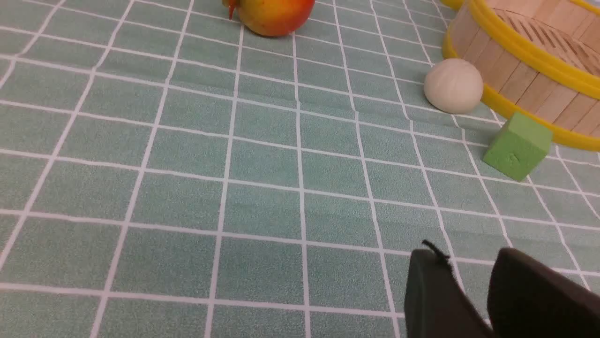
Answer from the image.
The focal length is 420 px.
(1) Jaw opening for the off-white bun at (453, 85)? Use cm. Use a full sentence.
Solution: Side to side, the width of the off-white bun at (453, 85) is about 5.0 cm.
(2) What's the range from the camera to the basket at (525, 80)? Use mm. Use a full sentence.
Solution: The z-distance from the camera to the basket at (525, 80) is 373 mm.
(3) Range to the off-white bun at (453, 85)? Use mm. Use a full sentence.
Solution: From the lens, the off-white bun at (453, 85) is about 360 mm away.
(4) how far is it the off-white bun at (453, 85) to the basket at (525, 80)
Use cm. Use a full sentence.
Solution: Between the off-white bun at (453, 85) and the basket at (525, 80), the distance is 6.9 cm.
